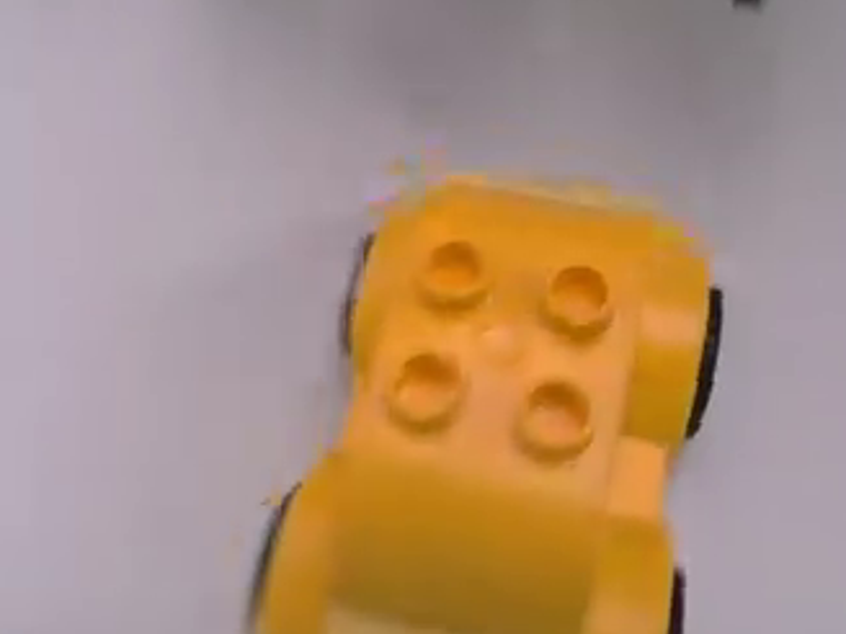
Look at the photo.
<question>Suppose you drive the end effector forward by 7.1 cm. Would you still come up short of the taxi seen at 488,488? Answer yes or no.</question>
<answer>No.</answer>
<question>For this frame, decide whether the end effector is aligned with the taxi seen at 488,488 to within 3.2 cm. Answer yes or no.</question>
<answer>Yes.</answer>
